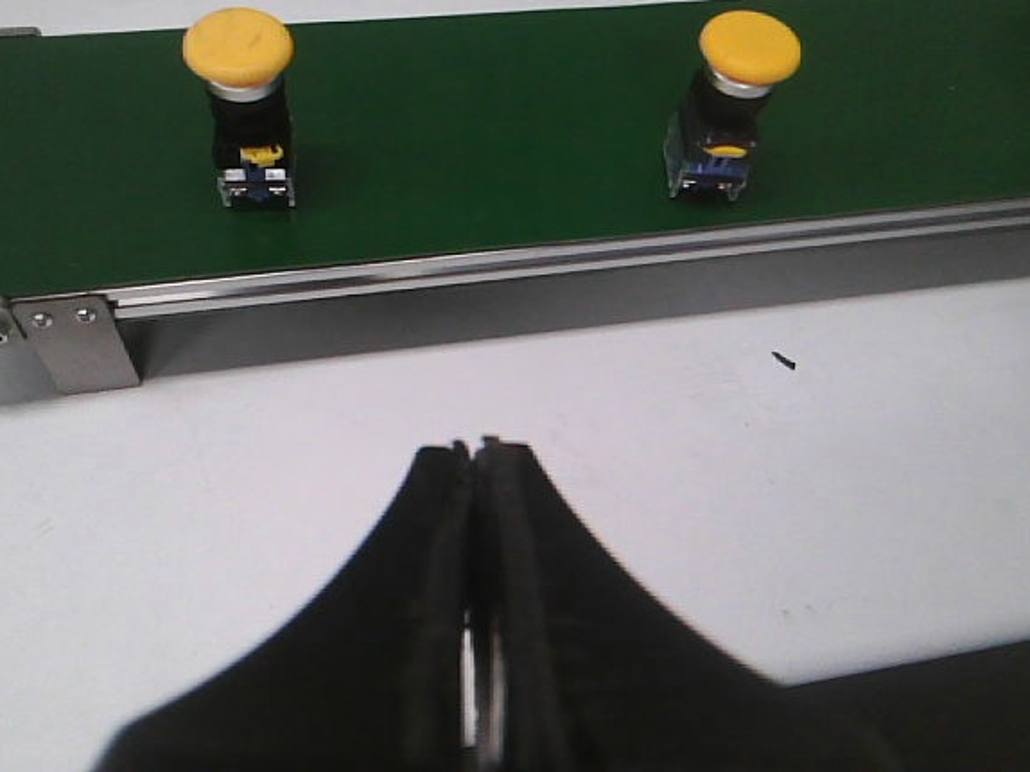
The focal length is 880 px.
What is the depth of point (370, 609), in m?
0.077
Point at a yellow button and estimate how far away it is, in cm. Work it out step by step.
Location: (237, 45)
Endpoints: (183, 47), (293, 47)
Size in the image = 293 - 183 = 110 px
Actual size ~ 3.8 cm
Distance = focal length * actual size / size in the image = 880 * 3.8 / 110 = 30.4 cm
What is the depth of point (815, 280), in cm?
45.9
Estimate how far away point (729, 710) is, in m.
0.062
